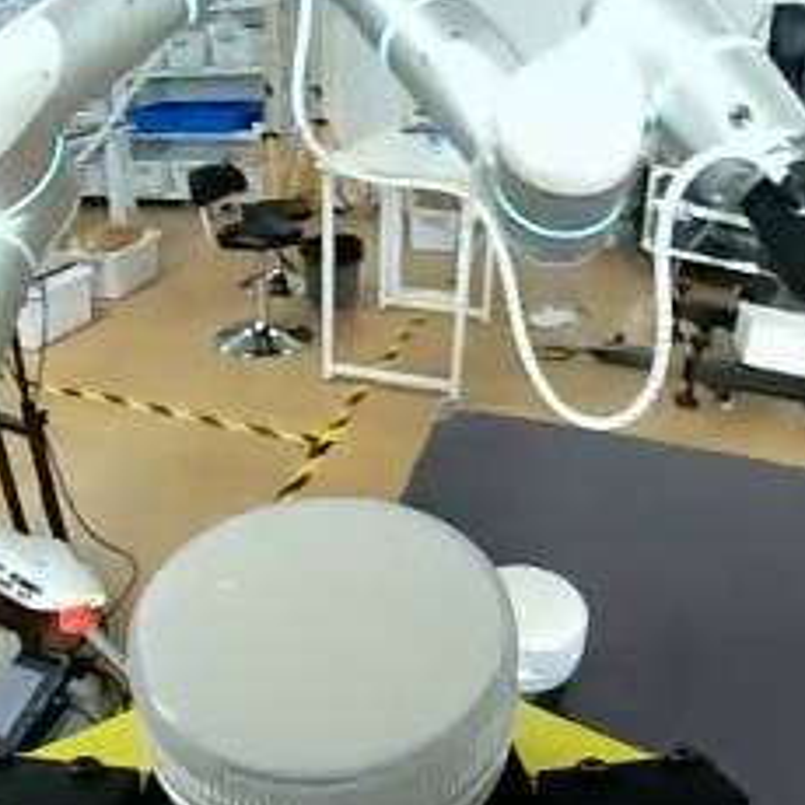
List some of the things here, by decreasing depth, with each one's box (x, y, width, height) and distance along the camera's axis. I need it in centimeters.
- blue plastic bin: [126, 98, 136, 35], 394.0 cm
- white storage box: [210, 18, 56, 48], 372.3 cm
- white storage box: [406, 203, 52, 49], 340.9 cm
- white storage box: [74, 228, 87, 73], 299.0 cm
- white storage box: [18, 259, 76, 91], 266.2 cm
- black office chair: [189, 161, 123, 196], 256.0 cm
- white table: [318, 130, 176, 269], 212.2 cm
- white round lid: [497, 564, 91, 132], 21.8 cm

